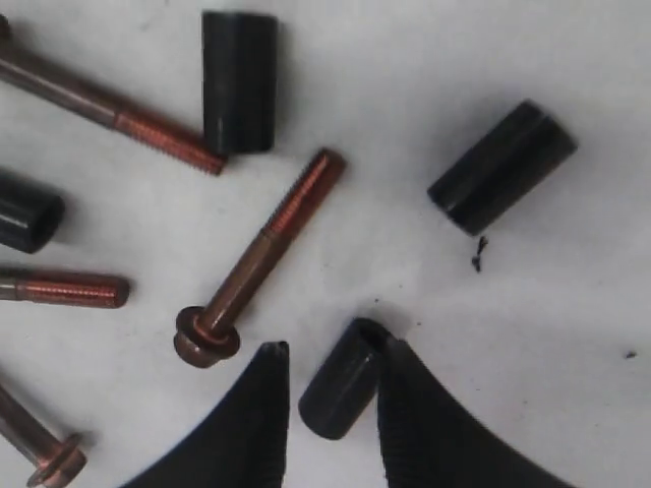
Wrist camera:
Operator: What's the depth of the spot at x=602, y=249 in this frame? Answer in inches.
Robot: The depth is 6 inches.
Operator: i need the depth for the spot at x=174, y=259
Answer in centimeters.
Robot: Around 15 centimeters.
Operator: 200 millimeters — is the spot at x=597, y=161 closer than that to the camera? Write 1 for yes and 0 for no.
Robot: 1
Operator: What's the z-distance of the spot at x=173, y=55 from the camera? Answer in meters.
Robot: I'd say 0.13 meters.
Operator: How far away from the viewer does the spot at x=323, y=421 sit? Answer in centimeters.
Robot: 16 centimeters or so.
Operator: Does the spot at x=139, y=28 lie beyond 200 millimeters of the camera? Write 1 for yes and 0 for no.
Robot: 0
